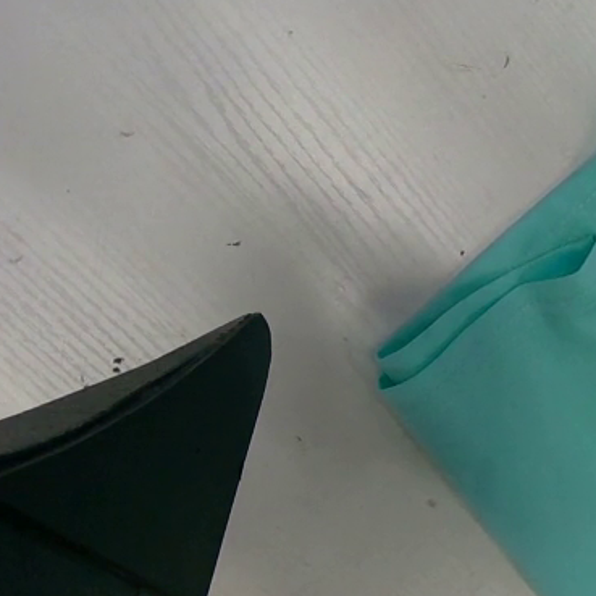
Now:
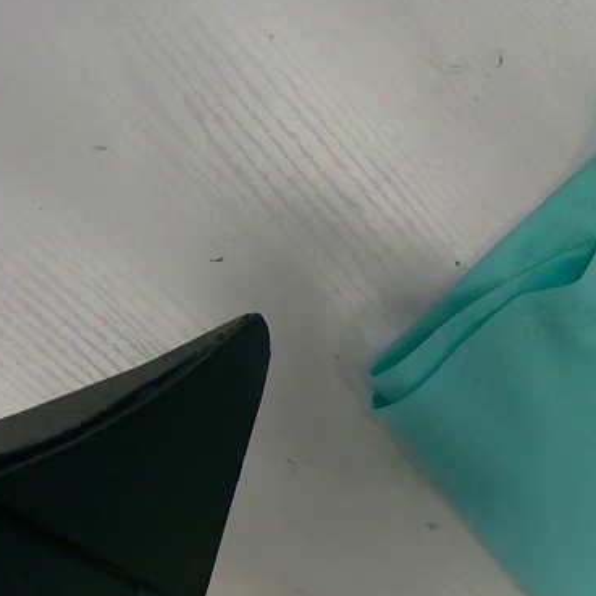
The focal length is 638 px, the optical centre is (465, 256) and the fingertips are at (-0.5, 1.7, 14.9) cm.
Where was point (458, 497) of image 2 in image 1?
[458, 476]
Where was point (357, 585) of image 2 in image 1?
[359, 559]
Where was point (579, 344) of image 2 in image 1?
[576, 334]
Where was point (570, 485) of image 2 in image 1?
[566, 468]
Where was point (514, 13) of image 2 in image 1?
[521, 17]
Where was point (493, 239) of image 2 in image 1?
[496, 231]
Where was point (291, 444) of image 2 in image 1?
[300, 422]
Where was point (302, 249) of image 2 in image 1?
[315, 236]
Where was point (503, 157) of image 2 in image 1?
[507, 153]
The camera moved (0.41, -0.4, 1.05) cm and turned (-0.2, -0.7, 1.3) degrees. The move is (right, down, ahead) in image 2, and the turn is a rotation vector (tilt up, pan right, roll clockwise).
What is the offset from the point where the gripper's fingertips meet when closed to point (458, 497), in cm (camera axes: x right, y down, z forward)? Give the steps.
Match in image 1: (458, 476)
Lens distortion: small
With the camera's turn undone = (458, 476) rotated by (0.2, 0.7, -1.3) degrees = (471, 474)
Disparity in y = 474 − 497 = -23 px
Pixels from centre = 474 − 256 = 218 px
Depth = (focal length × move down − pixels from centre × move ahead) ÷ disparity = (638 × (-0.4) − 218 × 1.05) ÷ (-23) = (-255.2 − 228.9) ÷ (-23) = -484.1 ÷ (-23) = 21.0 cm
Right of the camera = (x − centre x) × depth ÷ focal length = (458 − 465) × 21.0 ÷ 638 = -0.2 cm
Down from the camera = (y − centre y) × depth ÷ focal length = (497 − 256) × 21.0 ÷ 638 = 7.9 cm
Offset = (right, down, depth) − fingertips = (-0.2, 7.9, 21.0) − (-0.5, 1.7, 14.9) = (0.3, 6.2, 6.1) cm
Between the fingers? no
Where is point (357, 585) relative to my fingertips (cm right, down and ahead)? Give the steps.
Match in image 1: (359, 559)
Lens distortion: small
With the camera's turn undone = (359, 559) rotated by (0.2, 0.7, -1.3) degrees = (374, 558)
Disparity in y = 558 − 585 = -27 px
Pixels from centre = 558 − 256 = 302 px
Depth = (focal length × move down − pixels from centre × move ahead) ÷ disparity = (638 × (-0.4) − 302 × 1.05) ÷ (-27) = (-255.2 − 317.1) ÷ (-27) = -572.3 ÷ (-27) = 21.2 cm
Right of the camera ≈ -3.6 cm
Down from the camera ≈ 11.1 cm
Offset = (right, down, depth) − fingertips = (-3.6, 11.1, 21.2) − (-0.5, 1.7, 14.9) = (-3.1, 9.4, 6.3) cm
Between the fingers? no
